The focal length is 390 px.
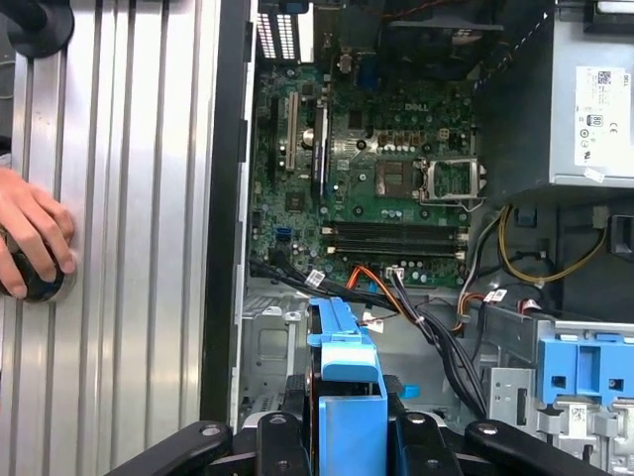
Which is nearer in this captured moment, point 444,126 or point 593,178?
point 593,178

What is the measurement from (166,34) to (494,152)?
40.0 centimetres

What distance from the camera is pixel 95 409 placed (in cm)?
45.7

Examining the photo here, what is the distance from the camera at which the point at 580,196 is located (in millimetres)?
349

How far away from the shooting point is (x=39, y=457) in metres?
0.456

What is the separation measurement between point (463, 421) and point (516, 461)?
37.7 cm

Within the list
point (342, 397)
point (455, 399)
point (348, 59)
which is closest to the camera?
point (342, 397)

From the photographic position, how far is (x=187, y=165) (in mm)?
463

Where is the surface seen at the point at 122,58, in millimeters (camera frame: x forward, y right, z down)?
(466, -230, -221)

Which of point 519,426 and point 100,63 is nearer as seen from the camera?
point 519,426

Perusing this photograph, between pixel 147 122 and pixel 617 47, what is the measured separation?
18.27 inches

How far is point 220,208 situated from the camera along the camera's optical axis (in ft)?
0.935

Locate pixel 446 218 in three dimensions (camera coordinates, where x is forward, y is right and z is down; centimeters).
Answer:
(44.1, 14.8, -2.7)

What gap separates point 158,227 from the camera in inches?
18.18

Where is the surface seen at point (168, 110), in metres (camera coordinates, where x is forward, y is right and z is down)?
(0.464, -0.173, -0.157)

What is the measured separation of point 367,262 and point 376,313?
6.0 centimetres

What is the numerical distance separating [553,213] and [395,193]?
0.611 feet

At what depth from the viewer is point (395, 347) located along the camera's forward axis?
0.453 metres

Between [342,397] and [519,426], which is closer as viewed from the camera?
[342,397]

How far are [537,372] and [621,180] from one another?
16.2cm

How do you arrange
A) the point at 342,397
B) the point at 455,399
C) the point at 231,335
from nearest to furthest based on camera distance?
the point at 342,397 → the point at 231,335 → the point at 455,399

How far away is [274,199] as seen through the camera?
44.2cm

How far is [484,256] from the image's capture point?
44.4cm
